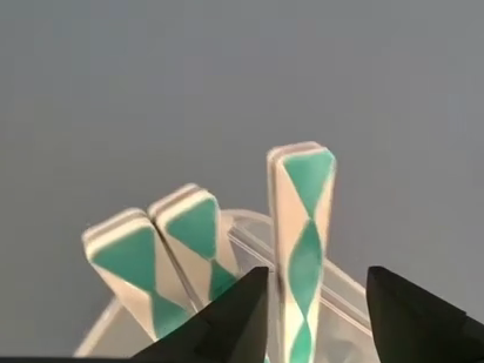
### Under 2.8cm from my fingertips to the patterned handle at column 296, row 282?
Yes

